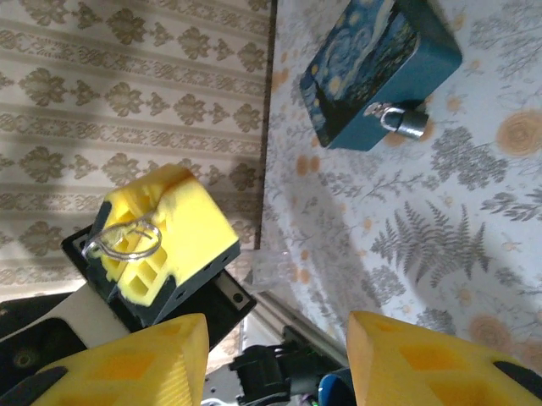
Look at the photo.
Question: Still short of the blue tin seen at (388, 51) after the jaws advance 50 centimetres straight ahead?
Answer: no

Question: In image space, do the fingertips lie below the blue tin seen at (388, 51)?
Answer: yes

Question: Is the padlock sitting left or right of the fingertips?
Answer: right

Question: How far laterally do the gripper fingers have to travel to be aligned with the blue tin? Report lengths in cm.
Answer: right 12.0 centimetres

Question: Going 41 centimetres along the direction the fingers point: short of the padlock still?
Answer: no

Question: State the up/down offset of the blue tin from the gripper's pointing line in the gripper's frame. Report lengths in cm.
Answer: up 7.0 centimetres

